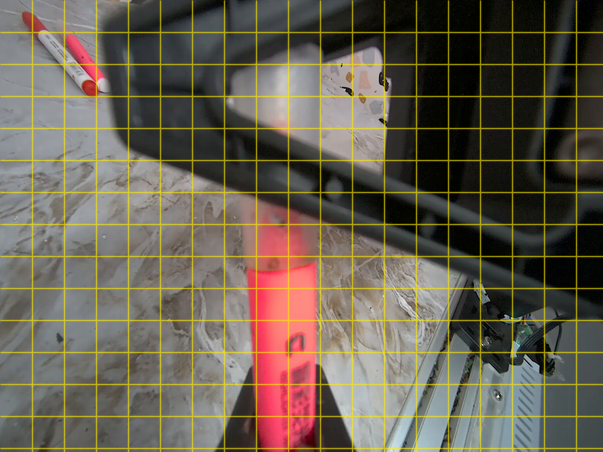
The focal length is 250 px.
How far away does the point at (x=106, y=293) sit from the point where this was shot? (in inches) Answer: Roughly 7.1 in.
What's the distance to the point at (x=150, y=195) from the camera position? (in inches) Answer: Roughly 9.7 in.
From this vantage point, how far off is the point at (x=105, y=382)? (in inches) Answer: Roughly 6.0 in.
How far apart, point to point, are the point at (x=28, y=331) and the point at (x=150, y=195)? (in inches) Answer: Roughly 5.3 in.
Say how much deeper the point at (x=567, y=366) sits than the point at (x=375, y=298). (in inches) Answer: Roughly 2.6 in.
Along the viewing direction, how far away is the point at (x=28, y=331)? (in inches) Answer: Roughly 6.0 in.
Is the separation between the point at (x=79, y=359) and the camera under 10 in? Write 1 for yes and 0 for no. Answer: 1
